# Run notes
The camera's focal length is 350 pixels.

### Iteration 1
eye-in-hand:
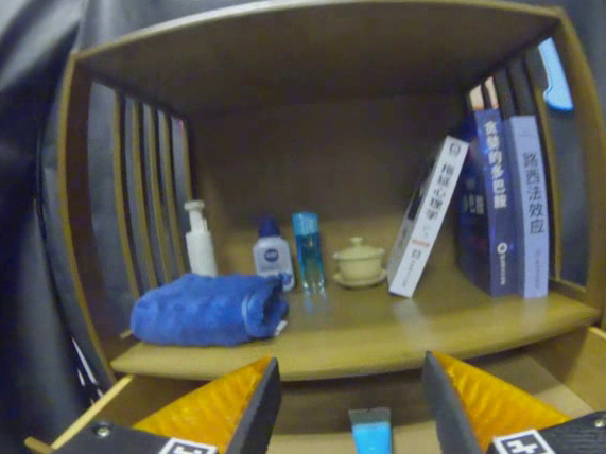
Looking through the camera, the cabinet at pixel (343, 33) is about 34.3 centimeters away.

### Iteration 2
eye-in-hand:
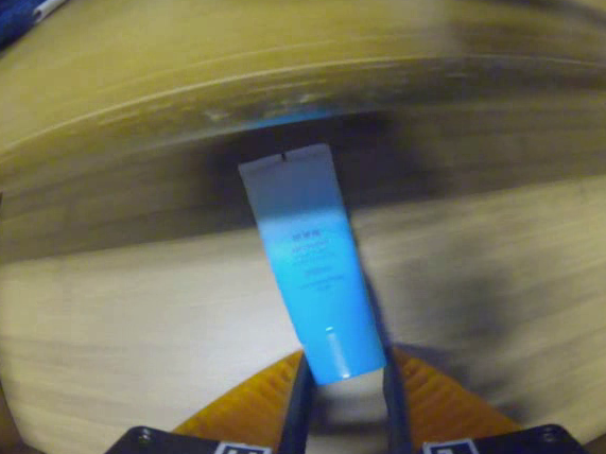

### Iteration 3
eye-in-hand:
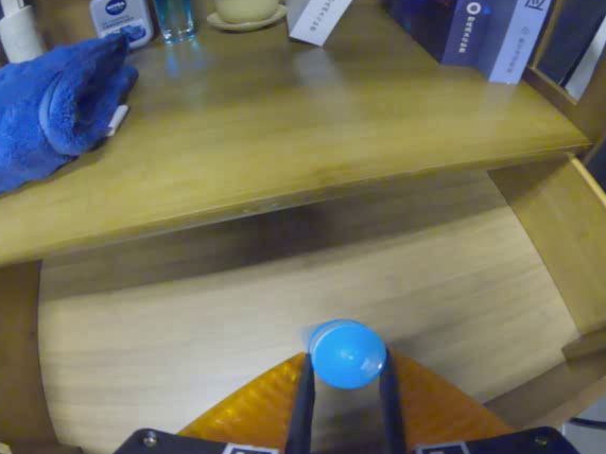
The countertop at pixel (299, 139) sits 20.2 centimeters from the camera.
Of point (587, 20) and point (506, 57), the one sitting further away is point (587, 20).
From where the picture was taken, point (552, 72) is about 68.1 centimeters away.
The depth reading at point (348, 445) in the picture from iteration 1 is 28.6 centimeters.
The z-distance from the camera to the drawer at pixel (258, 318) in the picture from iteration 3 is 25.4 centimeters.
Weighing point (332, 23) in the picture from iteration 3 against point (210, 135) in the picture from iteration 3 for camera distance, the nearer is point (210, 135) in the picture from iteration 3.
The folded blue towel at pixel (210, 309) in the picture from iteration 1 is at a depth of 35.3 centimeters.
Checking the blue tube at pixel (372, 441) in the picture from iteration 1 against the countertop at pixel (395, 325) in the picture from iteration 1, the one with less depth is the blue tube.
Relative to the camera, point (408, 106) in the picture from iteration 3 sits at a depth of 22.1 centimeters.
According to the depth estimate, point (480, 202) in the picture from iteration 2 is 15.7 centimeters from the camera.
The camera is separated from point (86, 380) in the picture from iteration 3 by 22.0 centimeters.
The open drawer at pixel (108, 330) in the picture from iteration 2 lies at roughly 15.7 centimeters from the camera.
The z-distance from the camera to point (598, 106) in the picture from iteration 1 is 23.6 centimeters.
